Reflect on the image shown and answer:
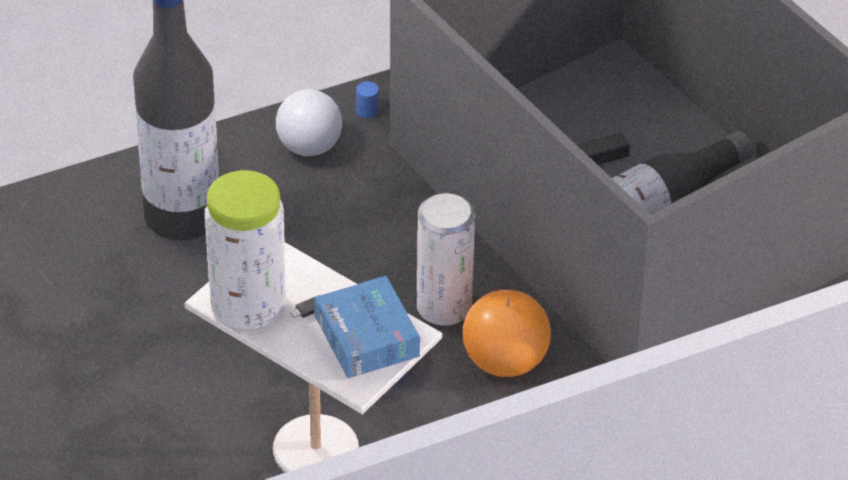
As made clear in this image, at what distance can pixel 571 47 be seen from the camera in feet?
10.299

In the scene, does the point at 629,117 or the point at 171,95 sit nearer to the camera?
the point at 171,95

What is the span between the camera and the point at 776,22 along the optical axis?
9.581 feet

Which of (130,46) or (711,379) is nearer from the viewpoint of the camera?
(711,379)

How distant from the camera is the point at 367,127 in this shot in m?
3.088

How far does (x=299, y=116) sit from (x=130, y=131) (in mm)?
1373

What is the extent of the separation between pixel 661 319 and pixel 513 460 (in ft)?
1.476

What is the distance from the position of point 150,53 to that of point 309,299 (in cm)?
32.1

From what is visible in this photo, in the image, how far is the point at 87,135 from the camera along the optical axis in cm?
434.5

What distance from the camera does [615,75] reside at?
3.142 metres

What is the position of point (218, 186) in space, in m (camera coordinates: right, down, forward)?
(-0.175, -0.045, 2.573)

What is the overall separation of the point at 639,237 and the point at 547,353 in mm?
212

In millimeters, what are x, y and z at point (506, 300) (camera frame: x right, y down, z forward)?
(77, 56, 2820)

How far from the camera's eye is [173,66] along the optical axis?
111.29 inches

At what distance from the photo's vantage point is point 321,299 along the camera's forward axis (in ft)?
8.649

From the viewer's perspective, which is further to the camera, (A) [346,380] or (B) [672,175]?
(B) [672,175]

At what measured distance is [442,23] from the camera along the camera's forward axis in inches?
113.02
